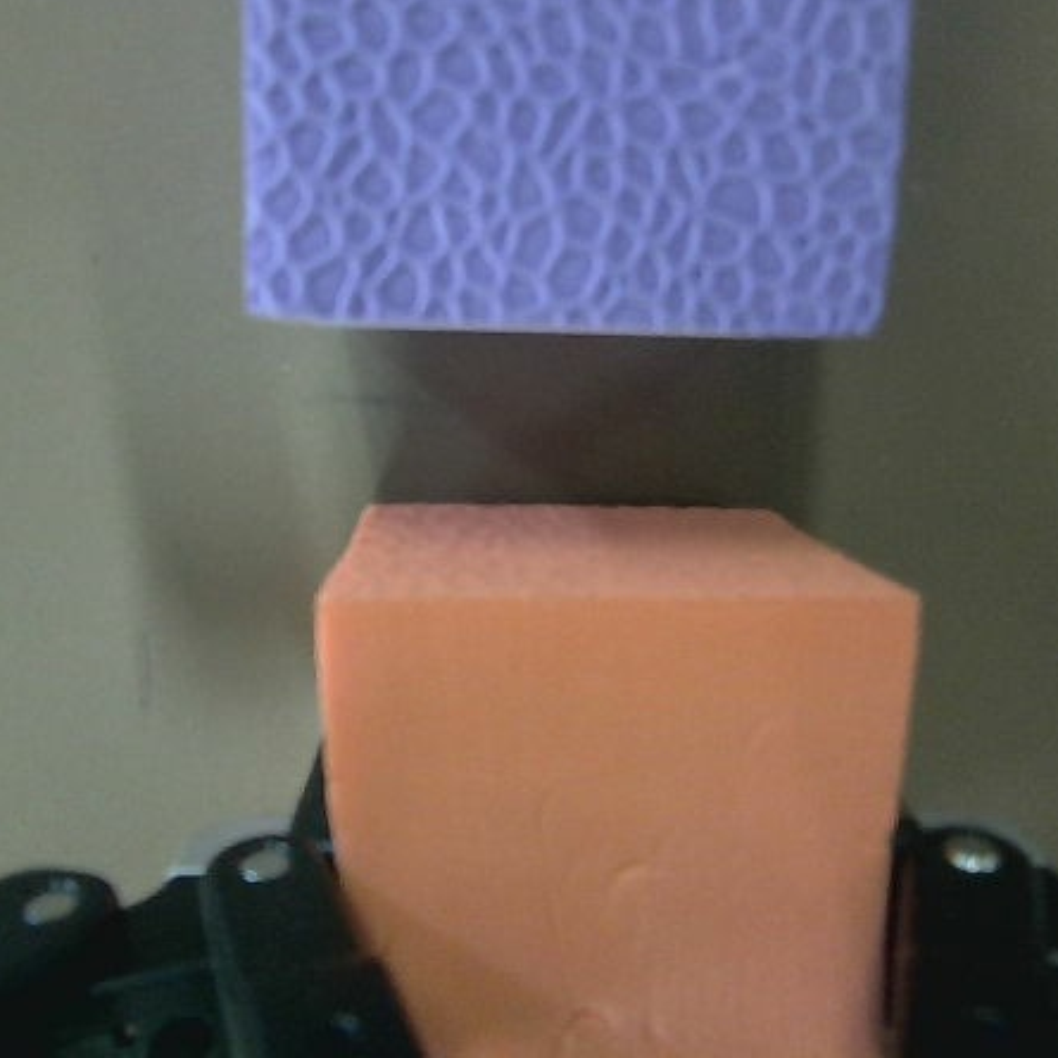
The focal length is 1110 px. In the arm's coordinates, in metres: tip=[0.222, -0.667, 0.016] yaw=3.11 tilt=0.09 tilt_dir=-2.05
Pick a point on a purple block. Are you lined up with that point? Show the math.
Purple block: at (571, 124)
Where the gripper would land: (584, 752)
Offset right in the picture ≈ -0.004 m
Offset up in the picture ≈ 0.077 m
Picture right, in the arm's axes = (cos(yaw), sin(yaw)) = (cos(3.11), sin(3.11)) = (-1.000, 0.032)
Picture up, in the arm's axes = (-sin(yaw), cos(yaw)) = (-0.032, -1.000)
Move = offset right × picture right + offset up × picture up = -0.004 × (-1.000, 0.032) + 0.077 × (-0.032, -1.000) = (0.002, -0.077) m
Goal = tip + move = (0.222, -0.667) + (0.002, -0.077) = (0.224, -0.744) m
Length of the move = √(0.002² + (-0.077)²) = 0.077 m
Lined up (within 0.02 m)? 0.077 ≥ 0.02, so no
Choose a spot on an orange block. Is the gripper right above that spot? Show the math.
Orange block: at (619, 723)
Where the gripper would land: (584, 752)
Offset right in the picture ≈ -0.001 m
Offset up in the picture ≈ 0.022 m
Picture right, in the arm's axes = (cos(yaw), sin(yaw)) = (cos(3.11), sin(3.11)) = (-1.000, 0.032)
Picture up, in the arm's axes = (-sin(yaw), cos(yaw)) = (-0.032, -1.000)
Move = offset right × picture right + offset up × picture up = -0.001 × (-1.000, 0.032) + 0.022 × (-0.032, -1.000) = (0.000, -0.022) m
Goal = tip + move = (0.222, -0.667) + (0.000, -0.022) = (0.222, -0.689) m
Length of the move = √(0.000² + (-0.022)²) = 0.022 m
Lined up (within 0.02 m)? 0.022 ≥ 0.02, so no
